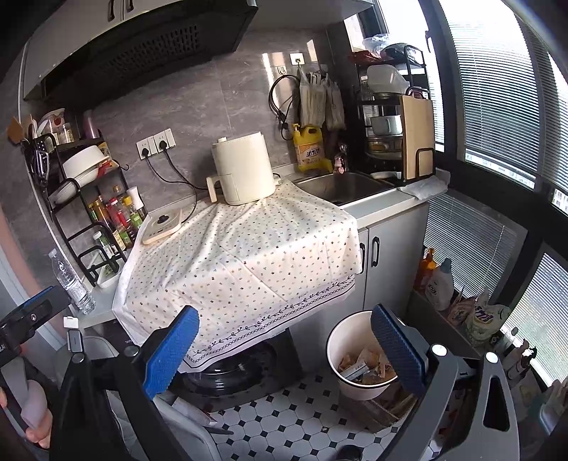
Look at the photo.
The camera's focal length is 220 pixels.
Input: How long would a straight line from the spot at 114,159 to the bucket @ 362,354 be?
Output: 130.1 cm
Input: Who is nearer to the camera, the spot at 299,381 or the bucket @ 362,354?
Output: the bucket @ 362,354
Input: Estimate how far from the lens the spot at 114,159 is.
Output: 71.7 cm
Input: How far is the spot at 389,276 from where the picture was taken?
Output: 80.8 cm
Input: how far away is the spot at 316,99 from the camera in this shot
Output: 83.9 cm
